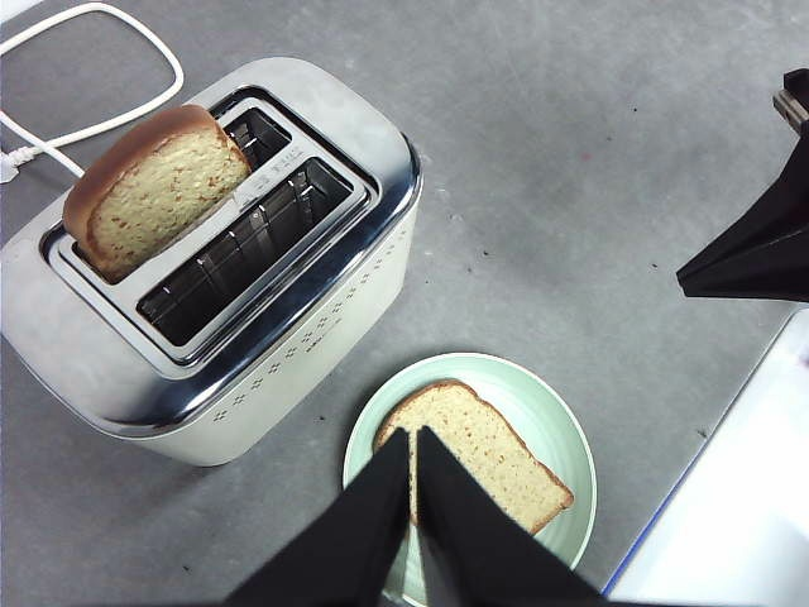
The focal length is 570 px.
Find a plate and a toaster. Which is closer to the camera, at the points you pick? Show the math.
Plate: pixel (556, 405), depth ≈ 45.9 cm
Toaster: pixel (316, 329), depth ≈ 36.3 cm
Comparison: 36.3 < 45.9
Closer: toaster
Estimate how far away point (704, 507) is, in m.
0.49
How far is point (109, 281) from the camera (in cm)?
33.1
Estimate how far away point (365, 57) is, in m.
0.63
